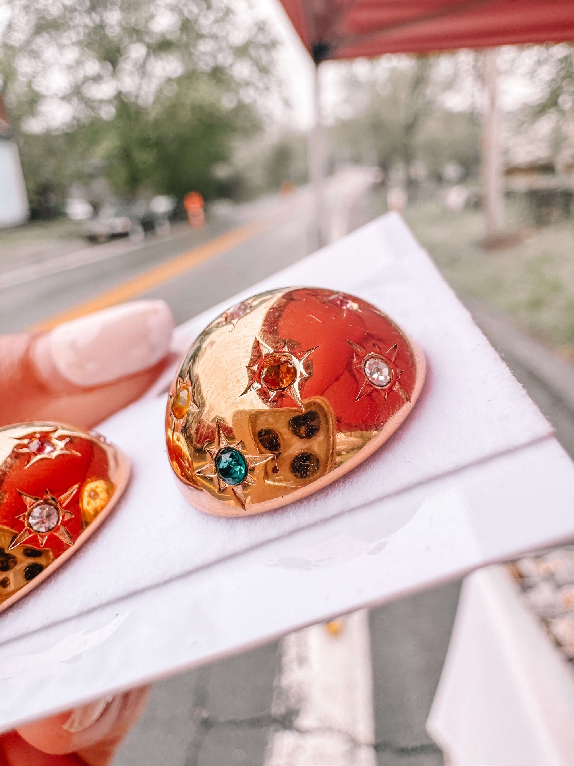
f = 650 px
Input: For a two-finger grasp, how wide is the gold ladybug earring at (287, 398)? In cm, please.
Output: 1.8 cm.
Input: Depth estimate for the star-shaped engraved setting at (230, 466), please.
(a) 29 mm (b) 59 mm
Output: b
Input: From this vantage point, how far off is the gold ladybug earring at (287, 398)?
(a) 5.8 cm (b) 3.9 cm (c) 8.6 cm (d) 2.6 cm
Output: a
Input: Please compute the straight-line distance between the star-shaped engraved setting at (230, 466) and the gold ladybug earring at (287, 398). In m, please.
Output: 0.008 m.
